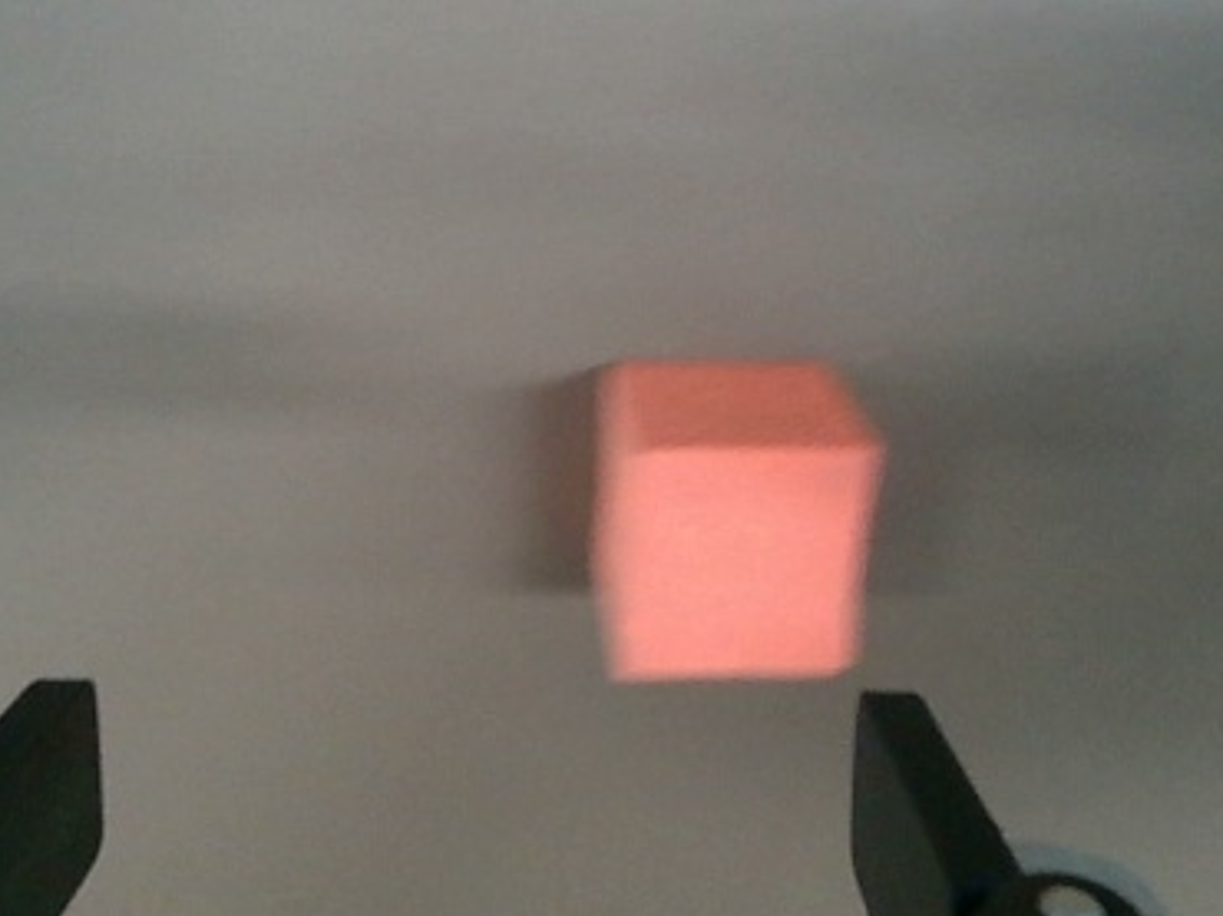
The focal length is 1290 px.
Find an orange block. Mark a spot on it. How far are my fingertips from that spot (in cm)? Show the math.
Where the fingertips would meet: pixel (478, 763), depth ≈ 16.4 cm
Orange block: pixel (735, 517), depth ≈ 31.2 cm
Forward = object depth - fingertip depth = 31.2 - 16.4 = 14.8 cm
Right of the fingertips ≈ 5.3 cm
Down from the fingertips ≈ -0.4 cm
Distance = √(forward² + right² + down²) = √(14.8² + 5.3² + (-0.4)²) = 15.7 cm
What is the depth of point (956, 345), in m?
0.359
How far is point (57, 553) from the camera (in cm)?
36.5
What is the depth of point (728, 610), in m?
0.319
